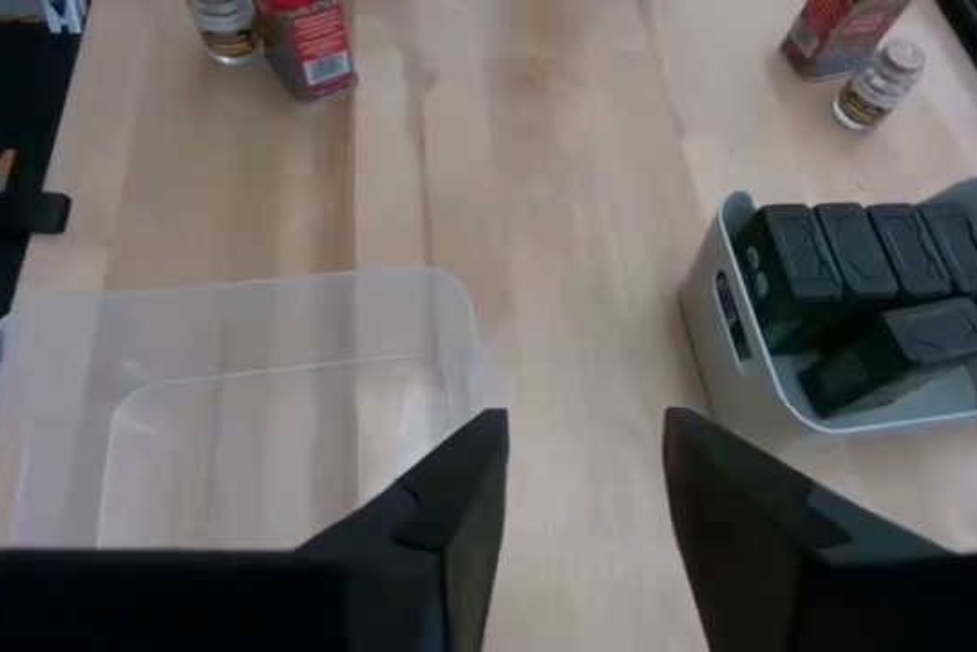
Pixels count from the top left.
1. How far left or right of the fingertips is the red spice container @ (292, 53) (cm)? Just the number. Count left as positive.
16.2
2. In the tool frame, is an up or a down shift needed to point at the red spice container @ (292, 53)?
up
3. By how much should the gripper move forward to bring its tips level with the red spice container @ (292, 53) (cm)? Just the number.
31.0
